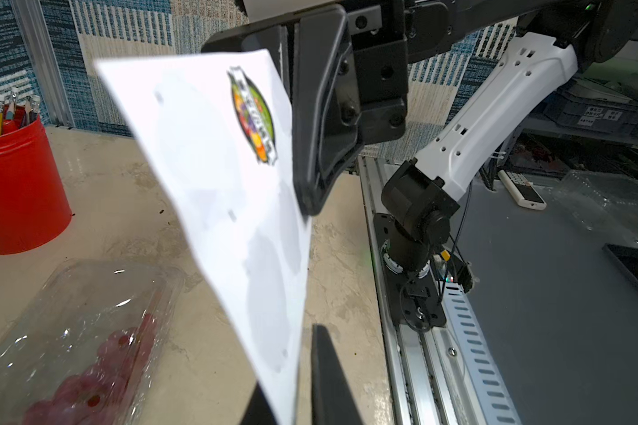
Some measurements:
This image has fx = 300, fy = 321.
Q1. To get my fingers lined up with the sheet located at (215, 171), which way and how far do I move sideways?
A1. The arm's lateral step to align the jaws with the sheet located at (215, 171) is 1.6 centimetres to the left.

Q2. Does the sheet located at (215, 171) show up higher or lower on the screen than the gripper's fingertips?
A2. In the photo, the sheet located at (215, 171) appears higher than the gripper's fingertips.

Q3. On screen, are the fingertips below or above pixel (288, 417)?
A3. In the camera image, the fingertips are above pixel (288, 417).

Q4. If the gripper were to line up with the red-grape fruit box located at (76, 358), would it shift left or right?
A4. To center on the red-grape fruit box located at (76, 358), the arm must translate left.

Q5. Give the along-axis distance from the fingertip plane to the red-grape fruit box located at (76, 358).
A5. Ignoring sideways offset, the red-grape fruit box located at (76, 358) is ahead of the fingertips along the approach axis by 13.2 centimetres.

